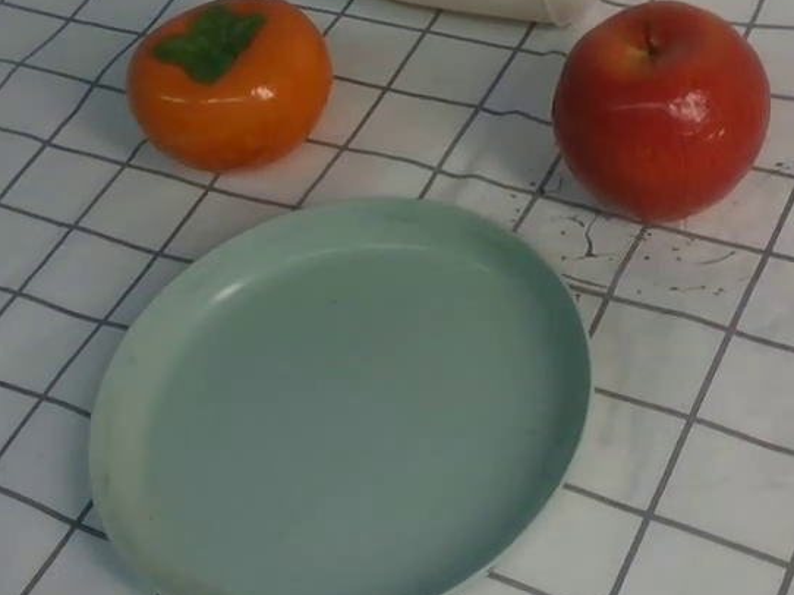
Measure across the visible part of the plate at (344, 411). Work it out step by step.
Physical size ≈ 18.6 cm
Opposite edges: (92, 494), (586, 336)
Apparent size = sqrt((586 - 92)^2 + (494 - 336)^2) = 519 px
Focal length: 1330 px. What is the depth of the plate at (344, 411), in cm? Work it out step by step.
Depth = focal length * physical size / apparent size = 1330 * 18.6 / 519 = 47.7 cm
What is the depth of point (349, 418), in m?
0.49
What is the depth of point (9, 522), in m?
0.50
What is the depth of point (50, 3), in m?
0.71
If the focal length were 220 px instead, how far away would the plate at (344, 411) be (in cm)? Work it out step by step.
Depth = focal length * physical size / apparent size = 220 * 18.6 / 519 = 7.9 cm
